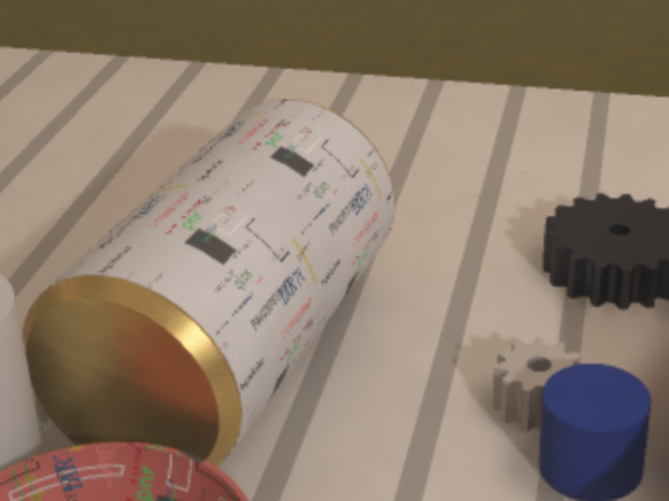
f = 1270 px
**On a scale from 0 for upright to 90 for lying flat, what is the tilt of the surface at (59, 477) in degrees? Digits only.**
16

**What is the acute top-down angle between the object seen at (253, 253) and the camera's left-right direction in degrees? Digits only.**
67

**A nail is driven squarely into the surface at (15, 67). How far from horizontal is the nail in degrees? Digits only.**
90

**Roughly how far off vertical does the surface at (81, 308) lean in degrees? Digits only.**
2

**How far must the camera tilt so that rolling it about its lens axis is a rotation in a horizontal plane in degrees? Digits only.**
58

